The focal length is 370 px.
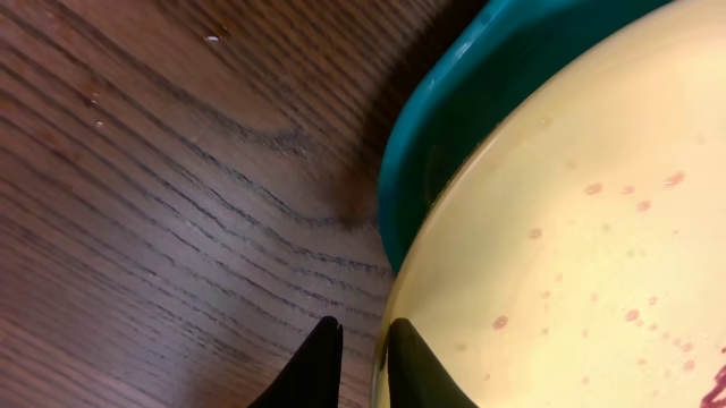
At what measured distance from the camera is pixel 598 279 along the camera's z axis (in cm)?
10.8

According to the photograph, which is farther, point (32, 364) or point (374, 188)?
point (32, 364)

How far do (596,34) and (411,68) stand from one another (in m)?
0.045

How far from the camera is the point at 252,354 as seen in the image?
0.426 ft

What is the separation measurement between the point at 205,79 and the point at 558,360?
0.133 meters

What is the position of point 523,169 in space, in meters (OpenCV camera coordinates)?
(0.039, -0.009, 0.091)

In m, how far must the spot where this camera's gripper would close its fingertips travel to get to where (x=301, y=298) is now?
0.033

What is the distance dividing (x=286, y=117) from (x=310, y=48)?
0.019 metres

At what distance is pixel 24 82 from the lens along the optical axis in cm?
9.5

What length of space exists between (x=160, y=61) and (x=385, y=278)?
89mm

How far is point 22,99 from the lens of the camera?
97mm

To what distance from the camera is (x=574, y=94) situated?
8.7cm

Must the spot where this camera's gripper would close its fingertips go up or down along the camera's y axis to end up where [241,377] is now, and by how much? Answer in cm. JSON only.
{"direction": "down", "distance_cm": 3.0}

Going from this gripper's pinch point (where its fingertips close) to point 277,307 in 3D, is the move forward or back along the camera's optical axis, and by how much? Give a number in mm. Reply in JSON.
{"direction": "forward", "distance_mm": 28}

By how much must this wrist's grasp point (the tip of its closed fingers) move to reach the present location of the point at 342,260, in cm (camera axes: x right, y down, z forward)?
(-0.6, -1.6, 2.2)

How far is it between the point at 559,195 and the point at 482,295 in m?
0.033

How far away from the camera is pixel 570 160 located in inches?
3.63

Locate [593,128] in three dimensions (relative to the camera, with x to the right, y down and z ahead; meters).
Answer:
(0.057, -0.019, 0.091)

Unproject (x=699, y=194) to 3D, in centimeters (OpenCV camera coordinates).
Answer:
(9.6, -0.3, 10.4)

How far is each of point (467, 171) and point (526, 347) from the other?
6.0cm

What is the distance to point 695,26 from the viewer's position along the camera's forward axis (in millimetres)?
91

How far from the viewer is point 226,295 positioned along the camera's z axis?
0.121 meters

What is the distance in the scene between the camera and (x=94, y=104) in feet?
0.320

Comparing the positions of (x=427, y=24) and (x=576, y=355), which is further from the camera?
(x=576, y=355)
